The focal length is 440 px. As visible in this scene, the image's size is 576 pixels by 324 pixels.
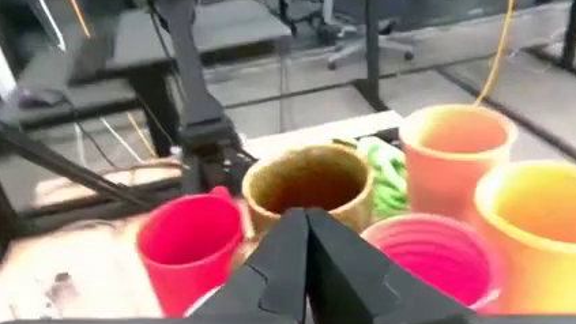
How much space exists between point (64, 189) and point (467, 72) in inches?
121.33

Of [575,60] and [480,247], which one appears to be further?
[575,60]

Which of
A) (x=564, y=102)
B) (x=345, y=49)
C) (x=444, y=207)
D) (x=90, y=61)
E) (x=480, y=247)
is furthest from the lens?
(x=345, y=49)

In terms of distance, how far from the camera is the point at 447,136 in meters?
0.40

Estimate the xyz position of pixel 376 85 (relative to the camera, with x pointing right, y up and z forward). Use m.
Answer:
(0.601, 0.528, 3.028)

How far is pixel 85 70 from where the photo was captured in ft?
4.06

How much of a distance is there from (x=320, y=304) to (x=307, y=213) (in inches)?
0.82

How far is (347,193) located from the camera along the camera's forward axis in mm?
372

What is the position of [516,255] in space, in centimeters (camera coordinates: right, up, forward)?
(13.4, -5.5, 26.6)

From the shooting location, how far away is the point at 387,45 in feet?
11.81

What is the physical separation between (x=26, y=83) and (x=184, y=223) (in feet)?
3.59

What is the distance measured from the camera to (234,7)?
1.44m

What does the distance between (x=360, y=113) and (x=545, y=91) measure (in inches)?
47.42

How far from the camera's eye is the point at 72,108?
1.09m

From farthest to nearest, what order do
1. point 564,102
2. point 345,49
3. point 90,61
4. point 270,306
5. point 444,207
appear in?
point 345,49 > point 564,102 > point 90,61 > point 444,207 > point 270,306

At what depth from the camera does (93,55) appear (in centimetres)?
136.4

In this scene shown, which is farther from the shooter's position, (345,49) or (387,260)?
(345,49)

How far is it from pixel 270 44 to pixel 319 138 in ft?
1.22

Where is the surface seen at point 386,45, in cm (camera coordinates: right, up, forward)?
(79.9, 95.6, 361.9)

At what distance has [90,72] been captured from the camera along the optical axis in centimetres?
121.3

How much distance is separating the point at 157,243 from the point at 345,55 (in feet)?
10.98

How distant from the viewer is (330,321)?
0.265 feet

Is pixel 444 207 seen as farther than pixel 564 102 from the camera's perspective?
No
